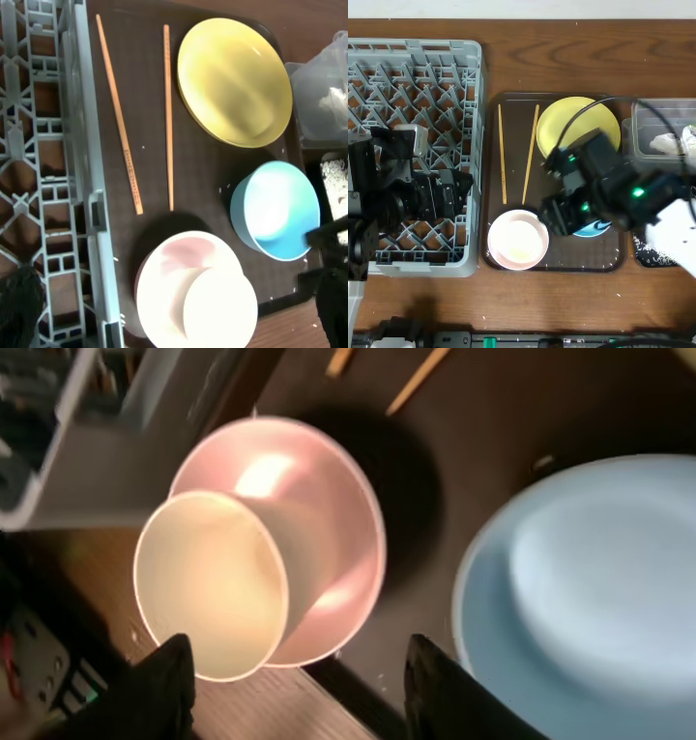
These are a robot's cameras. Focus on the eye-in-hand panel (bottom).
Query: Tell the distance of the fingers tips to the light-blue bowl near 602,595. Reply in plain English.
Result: It measures 166mm.
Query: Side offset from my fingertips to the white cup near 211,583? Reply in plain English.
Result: It's 37mm to the left.
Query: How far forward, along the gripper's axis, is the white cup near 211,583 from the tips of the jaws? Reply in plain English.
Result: Still 88mm.
